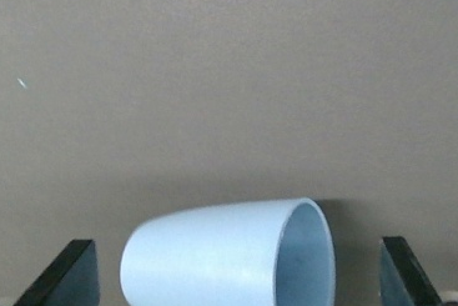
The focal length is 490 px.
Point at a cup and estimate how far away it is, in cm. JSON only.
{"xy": [235, 275], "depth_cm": 22.3}
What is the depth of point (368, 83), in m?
0.27
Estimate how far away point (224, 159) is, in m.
0.30
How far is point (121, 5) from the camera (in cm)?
32.3
